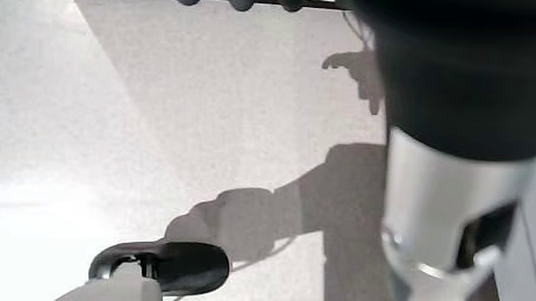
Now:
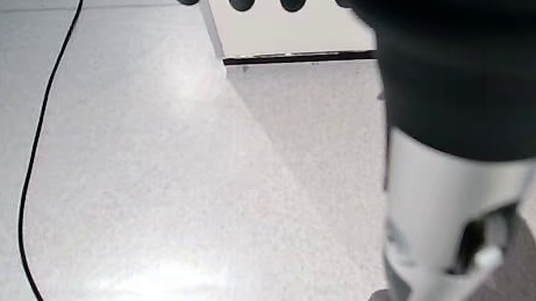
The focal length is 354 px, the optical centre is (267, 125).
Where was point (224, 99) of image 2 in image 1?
[69, 22]
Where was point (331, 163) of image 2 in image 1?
[173, 94]
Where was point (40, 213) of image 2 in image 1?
out of view
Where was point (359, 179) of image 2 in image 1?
[197, 110]
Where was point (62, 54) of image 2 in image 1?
out of view
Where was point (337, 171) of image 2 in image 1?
[177, 102]
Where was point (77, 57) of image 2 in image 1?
out of view
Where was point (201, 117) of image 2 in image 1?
[40, 39]
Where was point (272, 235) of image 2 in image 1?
[105, 157]
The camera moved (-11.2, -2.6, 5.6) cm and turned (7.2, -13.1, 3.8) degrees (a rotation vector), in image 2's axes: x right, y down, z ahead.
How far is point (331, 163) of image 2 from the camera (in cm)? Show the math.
In image 1: (173, 94)
Lens distortion: small
With the camera's turn undone = (173, 94) rotated by (-7.2, 13.1, -3.8) degrees = (256, 142)
Disparity in x = 256 - 331 = -75 px
Pixels from centre = 256 - 267 = -11 px
Depth = (focal length · move right - pixels from centre · move ahead) / disparity = (354 · (-11.2) - (-11) · 5.6) / (-75) = (-3964.8 - (-61.6)) / (-75) = -3903.2 / (-75) = 52.0 cm
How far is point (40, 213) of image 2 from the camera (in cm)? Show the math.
In image 1: out of view, so can't triangulate
Estimated depth ≈ 53.6 cm
